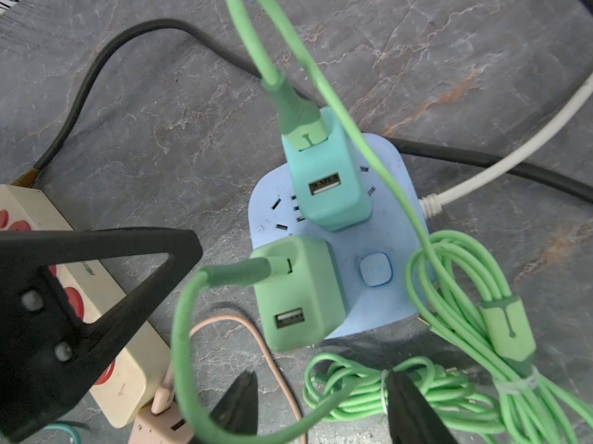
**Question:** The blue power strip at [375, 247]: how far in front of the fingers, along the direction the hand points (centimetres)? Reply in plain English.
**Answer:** Depth-wise, along the approach, the blue power strip at [375, 247] lies in front of the fingers by 6.2 cm.

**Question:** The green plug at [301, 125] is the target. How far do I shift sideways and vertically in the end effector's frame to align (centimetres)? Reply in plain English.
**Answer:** The in-plane displacement from the gripper axis to the green plug at [301, 125] amounts to 0.8 cm left and 7.4 cm up.

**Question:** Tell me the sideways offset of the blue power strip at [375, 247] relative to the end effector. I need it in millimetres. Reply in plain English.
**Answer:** The left-right offset of the blue power strip at [375, 247] with respect to the end effector is 27 mm right.

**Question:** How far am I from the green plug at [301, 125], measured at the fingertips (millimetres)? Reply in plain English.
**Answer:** The gap from the gripper tips to the green plug at [301, 125] is around 85 mm.

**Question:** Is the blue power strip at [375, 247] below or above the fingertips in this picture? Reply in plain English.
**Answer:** The blue power strip at [375, 247] appears above the fingertips in the picture.

